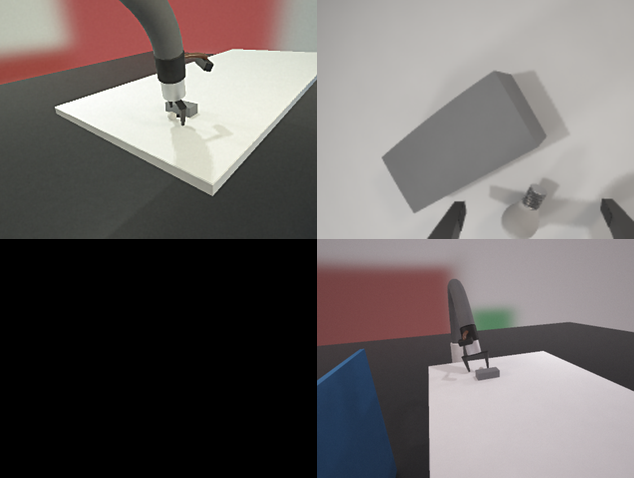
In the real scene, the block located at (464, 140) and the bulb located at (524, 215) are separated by six centimetres, point to point.
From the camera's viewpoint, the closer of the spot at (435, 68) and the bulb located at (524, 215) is the bulb located at (524, 215).
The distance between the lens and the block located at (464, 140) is fourteen centimetres.
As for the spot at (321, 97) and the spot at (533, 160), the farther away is the spot at (321, 97).
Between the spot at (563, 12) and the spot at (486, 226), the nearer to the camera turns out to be the spot at (563, 12).
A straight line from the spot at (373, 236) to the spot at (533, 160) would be nineteen centimetres long.
